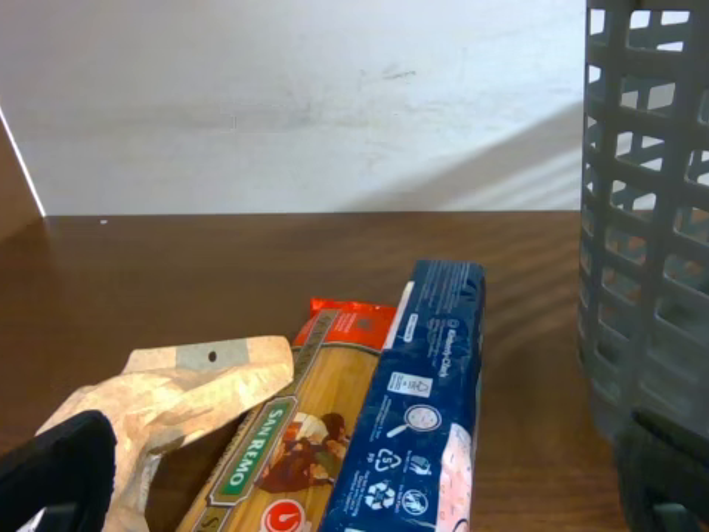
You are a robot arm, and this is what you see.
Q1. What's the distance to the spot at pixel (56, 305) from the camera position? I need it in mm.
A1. roughly 495 millimetres

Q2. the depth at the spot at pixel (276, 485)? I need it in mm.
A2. roughly 249 millimetres

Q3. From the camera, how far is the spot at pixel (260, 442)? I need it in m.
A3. roughly 0.279 metres

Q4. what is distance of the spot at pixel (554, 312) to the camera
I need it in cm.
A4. roughly 41.5 centimetres

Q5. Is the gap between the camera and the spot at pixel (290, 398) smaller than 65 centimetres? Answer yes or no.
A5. yes

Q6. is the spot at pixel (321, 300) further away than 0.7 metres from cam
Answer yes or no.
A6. no

